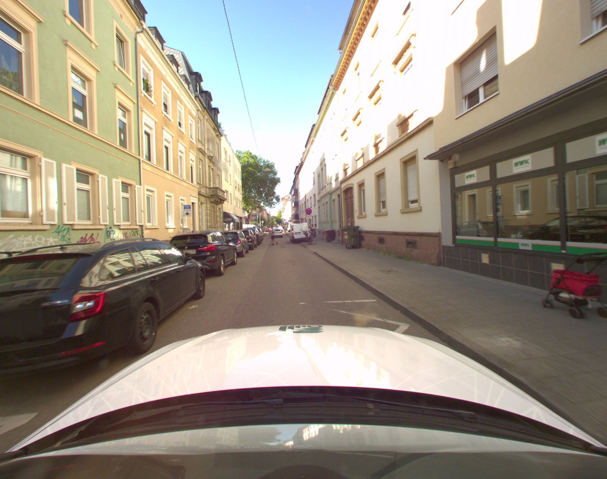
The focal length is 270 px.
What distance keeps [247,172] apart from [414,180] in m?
57.8

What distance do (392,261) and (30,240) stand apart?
11.0 m

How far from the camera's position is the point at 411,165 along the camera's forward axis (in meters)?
10.1

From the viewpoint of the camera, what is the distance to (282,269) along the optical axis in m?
10.0

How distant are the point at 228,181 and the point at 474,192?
3304 centimetres

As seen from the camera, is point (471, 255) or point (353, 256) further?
point (353, 256)

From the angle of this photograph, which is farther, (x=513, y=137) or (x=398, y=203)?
(x=398, y=203)

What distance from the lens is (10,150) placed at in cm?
647

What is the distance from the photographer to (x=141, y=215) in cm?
1265

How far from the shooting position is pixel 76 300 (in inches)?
104

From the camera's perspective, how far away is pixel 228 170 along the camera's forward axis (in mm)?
36402

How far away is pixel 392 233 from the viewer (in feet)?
37.8

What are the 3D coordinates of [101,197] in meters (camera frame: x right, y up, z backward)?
(-7.62, 1.59, -9.82)

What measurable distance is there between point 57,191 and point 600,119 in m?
12.5

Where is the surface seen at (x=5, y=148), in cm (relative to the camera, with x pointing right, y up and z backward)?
(-736, 221, -629)

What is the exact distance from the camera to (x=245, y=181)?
64.4 metres

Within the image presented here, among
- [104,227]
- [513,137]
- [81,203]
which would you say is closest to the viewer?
[513,137]

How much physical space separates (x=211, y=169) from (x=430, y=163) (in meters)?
23.6

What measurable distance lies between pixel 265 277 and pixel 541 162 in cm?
707

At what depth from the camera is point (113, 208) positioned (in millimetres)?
10574

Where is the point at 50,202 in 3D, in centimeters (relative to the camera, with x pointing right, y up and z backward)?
(-737, 106, -753)

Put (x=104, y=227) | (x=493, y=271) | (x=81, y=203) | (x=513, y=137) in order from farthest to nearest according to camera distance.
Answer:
1. (x=104, y=227)
2. (x=81, y=203)
3. (x=493, y=271)
4. (x=513, y=137)
